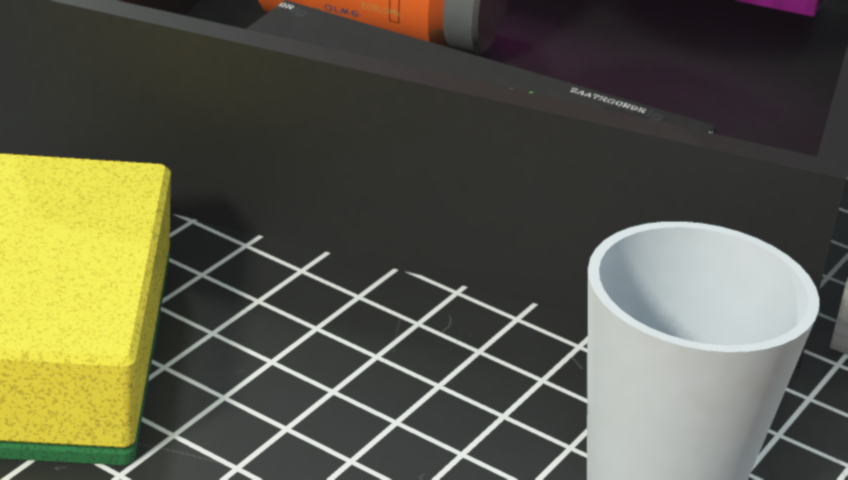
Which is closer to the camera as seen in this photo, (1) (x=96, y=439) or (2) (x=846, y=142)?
(1) (x=96, y=439)

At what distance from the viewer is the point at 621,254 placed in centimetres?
54.4

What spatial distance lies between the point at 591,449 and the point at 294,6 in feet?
0.830

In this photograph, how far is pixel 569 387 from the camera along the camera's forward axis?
0.606m

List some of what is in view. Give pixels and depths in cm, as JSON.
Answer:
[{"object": "cup", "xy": [681, 383], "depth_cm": 50.7}]

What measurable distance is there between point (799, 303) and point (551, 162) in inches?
4.54

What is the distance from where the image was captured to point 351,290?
64.2 centimetres

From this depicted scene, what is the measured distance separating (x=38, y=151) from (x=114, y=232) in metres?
0.105

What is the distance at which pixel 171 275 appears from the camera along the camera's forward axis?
64.0cm

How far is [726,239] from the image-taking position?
1.804ft

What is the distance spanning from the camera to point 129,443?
549 millimetres

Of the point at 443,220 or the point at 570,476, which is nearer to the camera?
the point at 570,476

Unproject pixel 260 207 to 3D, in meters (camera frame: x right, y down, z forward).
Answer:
(-0.058, -0.012, 0.660)

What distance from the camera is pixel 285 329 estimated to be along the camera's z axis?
2.032ft

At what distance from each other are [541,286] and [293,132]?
0.332ft

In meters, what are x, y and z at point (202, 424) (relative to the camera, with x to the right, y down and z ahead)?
(-0.069, 0.057, 0.573)

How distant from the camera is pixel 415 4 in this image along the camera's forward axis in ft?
2.483

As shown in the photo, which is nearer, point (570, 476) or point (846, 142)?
point (570, 476)
